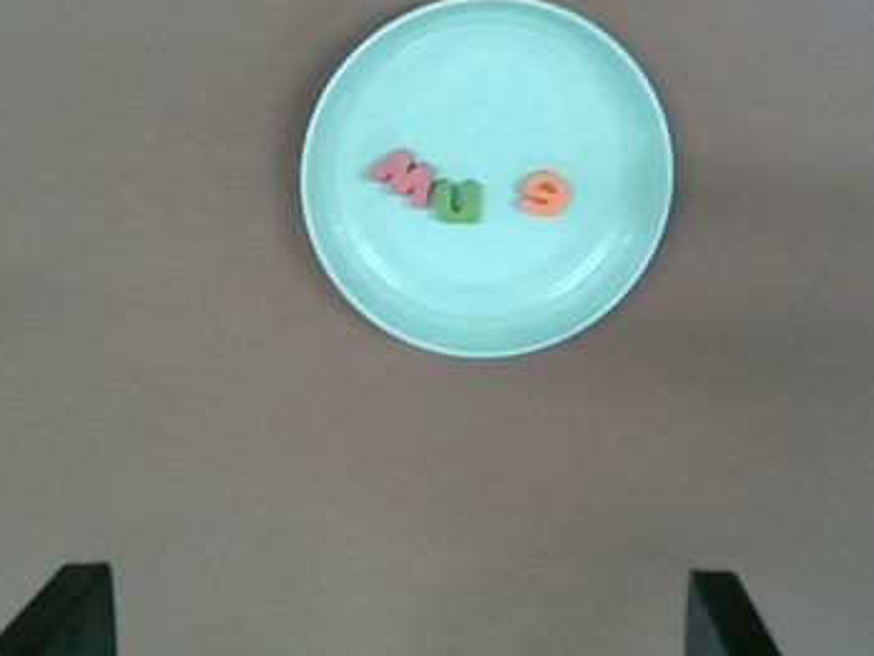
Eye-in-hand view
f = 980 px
The side-to-side move that centers the gripper on the green plate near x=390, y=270 is 32 mm left.
Along the gripper's pointing direction, the green plate lies ahead of the fingertips by 386 mm.
